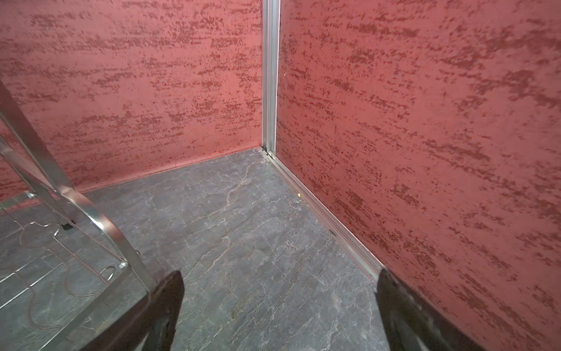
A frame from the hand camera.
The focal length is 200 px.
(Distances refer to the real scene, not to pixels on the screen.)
Distance (the point at (157, 95), the point at (340, 332)) - 52.3 centimeters
farthest of the point at (147, 104) and the point at (495, 277) - the point at (147, 104)
depth reading for the point at (199, 323) - 25.6 centimeters
the point at (157, 95) distance to camera - 43.4 centimeters
